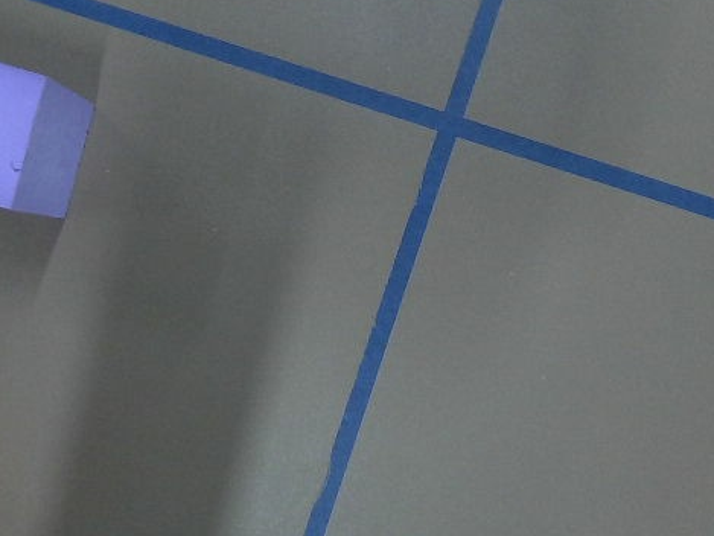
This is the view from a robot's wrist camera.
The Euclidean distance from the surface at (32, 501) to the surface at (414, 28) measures 31.3 centimeters.
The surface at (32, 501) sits 35.8 centimeters from the camera.
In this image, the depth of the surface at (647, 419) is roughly 36.3 centimeters.
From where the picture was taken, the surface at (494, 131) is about 35.8 centimeters away.
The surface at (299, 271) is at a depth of 35.8 centimeters.
